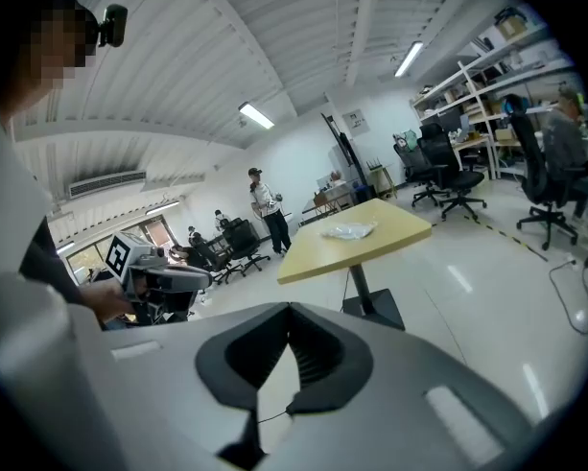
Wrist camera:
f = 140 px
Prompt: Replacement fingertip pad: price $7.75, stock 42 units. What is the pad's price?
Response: $7.75

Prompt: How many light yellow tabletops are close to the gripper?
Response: Just one

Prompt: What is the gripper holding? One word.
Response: Nothing

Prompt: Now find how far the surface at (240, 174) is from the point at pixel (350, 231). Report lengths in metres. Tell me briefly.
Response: Somewhere around 4.23 m.

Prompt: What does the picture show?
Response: A wide-angle view from a gripper of a bright workspace with a light wooden-topped table, black office chairs, shelves and a few people.

